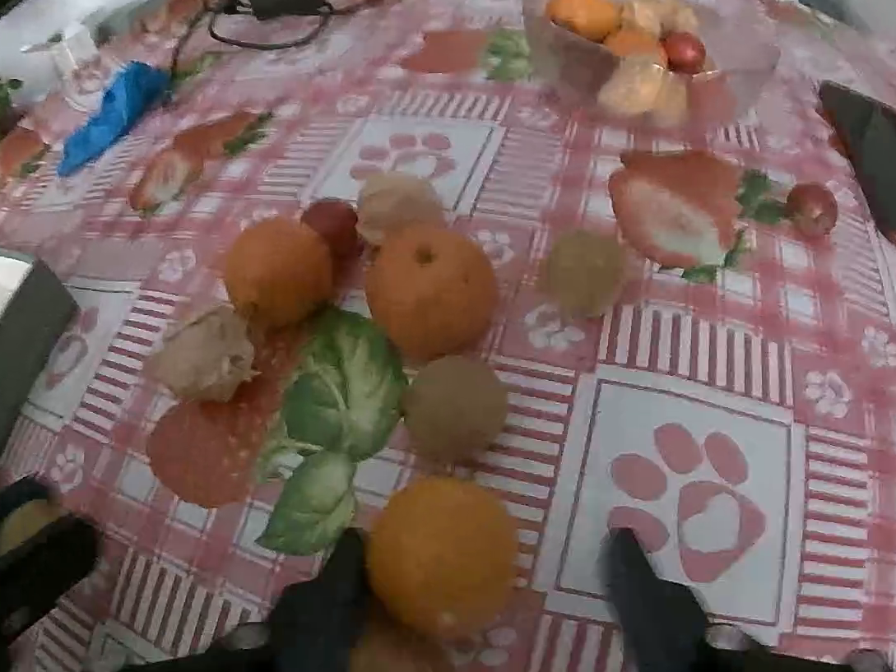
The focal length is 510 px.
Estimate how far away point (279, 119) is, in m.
0.224
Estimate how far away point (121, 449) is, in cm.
14.3
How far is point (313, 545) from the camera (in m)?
0.129
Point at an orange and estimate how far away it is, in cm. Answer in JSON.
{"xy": [442, 549], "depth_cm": 9.6}
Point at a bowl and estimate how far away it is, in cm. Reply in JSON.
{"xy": [570, 62], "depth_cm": 18.5}
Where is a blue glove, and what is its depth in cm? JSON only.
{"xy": [141, 85], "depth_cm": 24.5}
